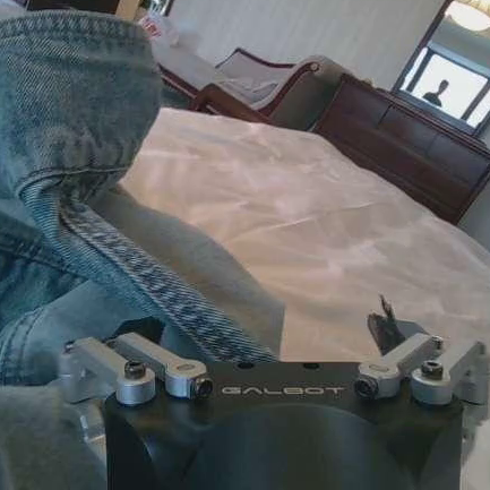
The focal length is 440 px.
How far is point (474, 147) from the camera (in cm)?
265.1
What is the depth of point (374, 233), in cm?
92.1
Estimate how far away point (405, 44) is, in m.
3.239
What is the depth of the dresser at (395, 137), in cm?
284.7
